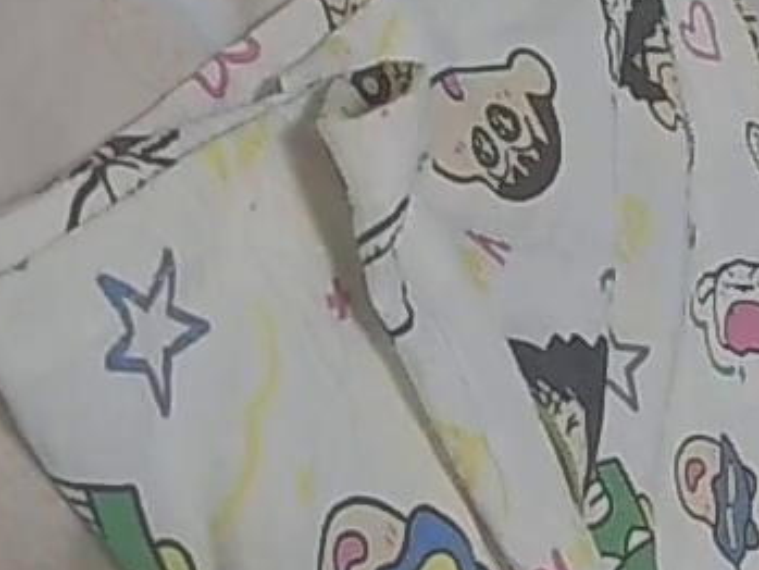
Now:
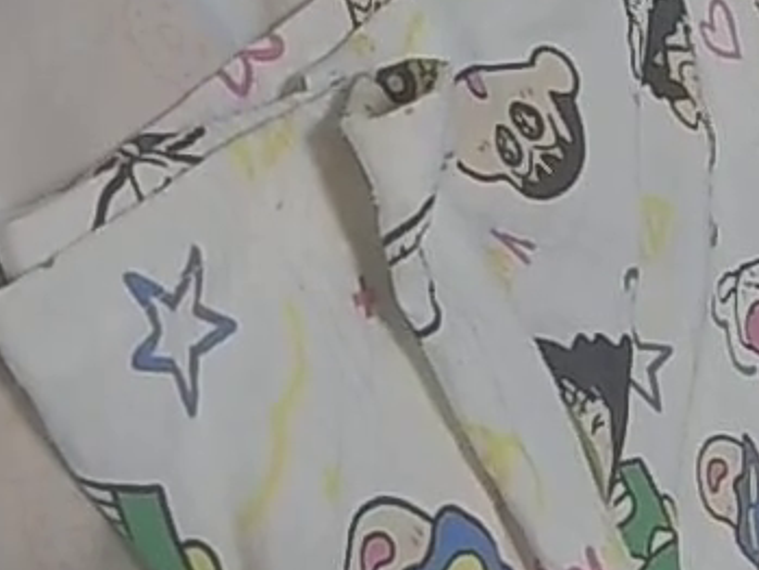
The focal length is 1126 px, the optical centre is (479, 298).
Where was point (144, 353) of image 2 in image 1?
[118, 354]
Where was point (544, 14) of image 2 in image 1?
[521, 16]
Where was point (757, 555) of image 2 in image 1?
[735, 555]
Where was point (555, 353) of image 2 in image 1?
[529, 354]
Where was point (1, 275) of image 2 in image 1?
out of view
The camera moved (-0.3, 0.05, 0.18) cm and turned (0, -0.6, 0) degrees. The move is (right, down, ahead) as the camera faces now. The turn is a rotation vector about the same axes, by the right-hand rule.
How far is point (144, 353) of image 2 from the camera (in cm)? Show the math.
In image 1: (118, 354)
Lens distortion: too large to triangulate
Depth ≈ 17.8 cm
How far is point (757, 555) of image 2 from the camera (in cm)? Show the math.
In image 1: (735, 555)
Lens distortion: too large to triangulate
Depth ≈ 35.2 cm
